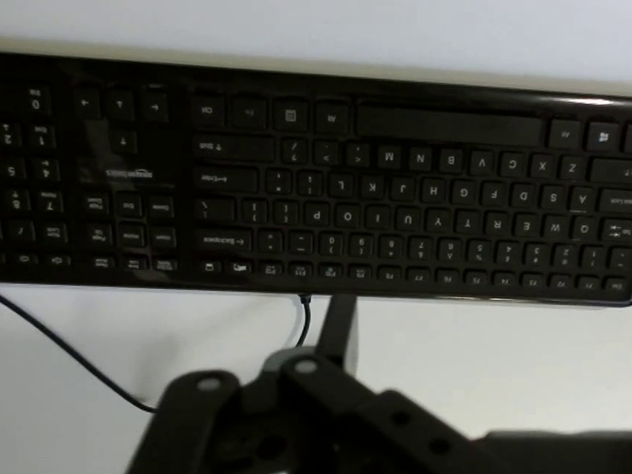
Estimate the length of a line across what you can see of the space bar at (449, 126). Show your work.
Real size ~ 11.0 cm
Edge pixels: (357, 120), (540, 133)
Apparent size = sqrt((540 - 357)**2 + (133 - 120)**2) = 183 px
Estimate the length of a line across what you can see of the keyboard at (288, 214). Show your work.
Real size ~ 13.5 cm
Edge pixels: (284, 292), (298, 74)
Apparent size = sqrt((298 - 284)**2 + (292 - 74)**2) = 218 px
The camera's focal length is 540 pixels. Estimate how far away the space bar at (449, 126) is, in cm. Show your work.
Distance from the camera = focal length * real size / apparent size = 540 * 11.0 / 183 = 32.5 cm
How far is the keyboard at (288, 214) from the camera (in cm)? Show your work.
Distance from the camera = focal length * real size / apparent size = 540 * 13.5 / 218 = 33.4 cm
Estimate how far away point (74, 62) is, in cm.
30.2
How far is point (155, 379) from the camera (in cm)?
39.8
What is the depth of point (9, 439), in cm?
41.4
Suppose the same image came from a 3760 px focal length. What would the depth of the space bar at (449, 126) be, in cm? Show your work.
Distance from the camera = focal length * real size / apparent size = 3760 * 11.0 / 183 = 226.0 cm
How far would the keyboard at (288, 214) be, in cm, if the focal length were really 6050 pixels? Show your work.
Distance from the camera = focal length * real size / apparent size = 6050 * 13.5 / 218 = 374.7 cm
